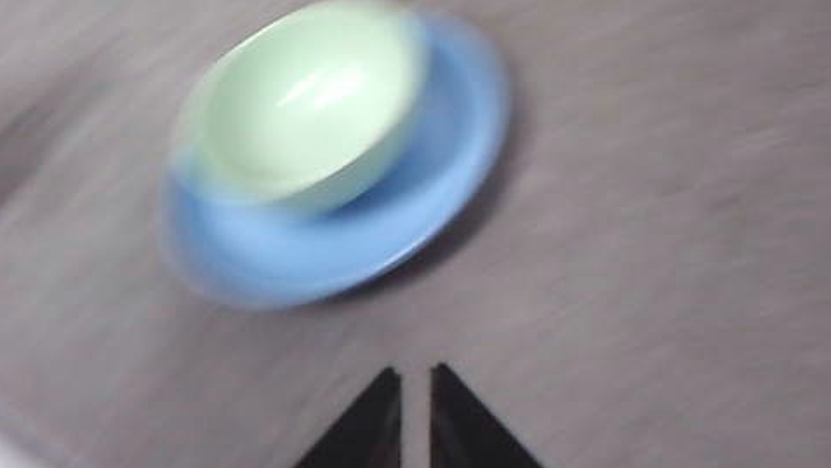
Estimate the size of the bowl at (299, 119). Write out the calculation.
Real size ≈ 14.0 cm
Opposite edges: (201, 180), (420, 43)
Size in the image = √((420 - 201)² + (180 - 43)²) = 258 px
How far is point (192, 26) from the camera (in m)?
0.602
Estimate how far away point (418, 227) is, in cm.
42.1
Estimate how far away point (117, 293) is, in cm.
47.0
